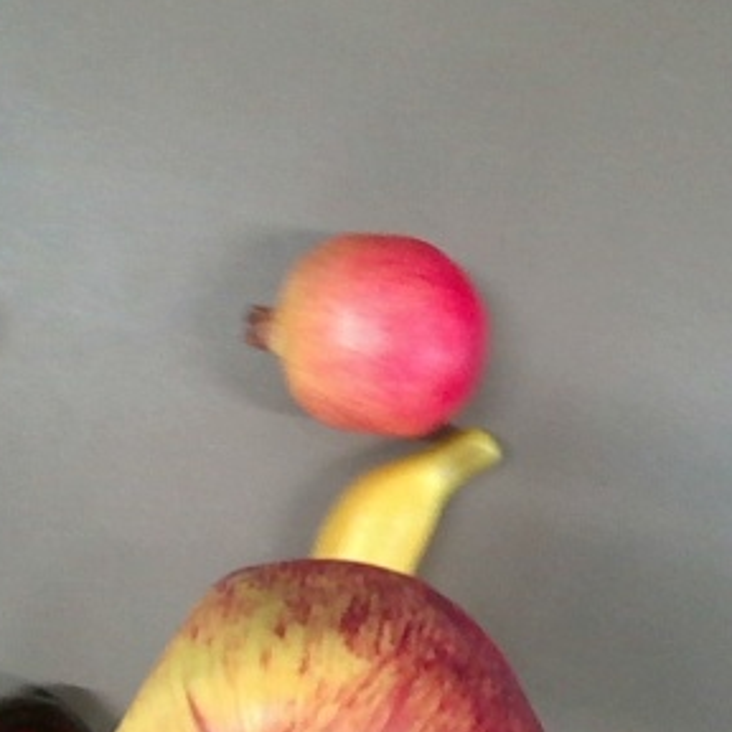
To put the pinkish-red round fruit at <377, 321> at the banana at <382, 517>, which way in the frame must it move? Choose up or down.
A: up
B: down
B
The gripper's maximum opening is 0.057m. Is the pinkish-red round fruit at <377, 321> too wide to go between the fingers?
A: No
B: Yes
B
